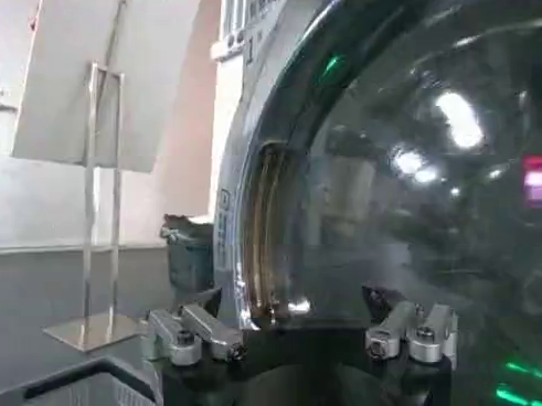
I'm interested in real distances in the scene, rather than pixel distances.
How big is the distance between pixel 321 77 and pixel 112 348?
51.51 inches

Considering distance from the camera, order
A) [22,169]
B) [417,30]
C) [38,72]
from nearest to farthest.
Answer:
[417,30]
[38,72]
[22,169]

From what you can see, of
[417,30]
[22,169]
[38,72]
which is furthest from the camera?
[22,169]

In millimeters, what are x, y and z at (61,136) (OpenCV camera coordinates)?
(-761, -242, 1340)

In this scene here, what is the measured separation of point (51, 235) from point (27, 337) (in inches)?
78.54

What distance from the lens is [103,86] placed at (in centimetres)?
138.7

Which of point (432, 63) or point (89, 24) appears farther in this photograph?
point (89, 24)

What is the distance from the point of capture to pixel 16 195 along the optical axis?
9.696 ft

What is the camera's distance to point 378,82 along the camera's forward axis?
0.338 metres

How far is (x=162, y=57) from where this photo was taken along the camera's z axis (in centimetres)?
151.6

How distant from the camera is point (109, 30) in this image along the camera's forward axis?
4.421ft

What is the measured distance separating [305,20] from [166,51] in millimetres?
1354

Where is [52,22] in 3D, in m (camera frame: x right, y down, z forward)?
(-0.714, -0.589, 1.210)

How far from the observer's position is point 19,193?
2969mm

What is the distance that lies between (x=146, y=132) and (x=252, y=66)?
3.996ft

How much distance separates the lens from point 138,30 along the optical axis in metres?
1.414

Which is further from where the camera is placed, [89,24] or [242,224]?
[89,24]

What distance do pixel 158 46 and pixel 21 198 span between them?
7.348 ft

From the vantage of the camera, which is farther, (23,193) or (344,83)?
(23,193)

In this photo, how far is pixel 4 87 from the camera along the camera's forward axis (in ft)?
9.376

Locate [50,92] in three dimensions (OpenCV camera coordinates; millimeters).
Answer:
(-759, -381, 1270)

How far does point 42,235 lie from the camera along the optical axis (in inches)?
121.15

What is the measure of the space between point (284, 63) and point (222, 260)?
0.739ft
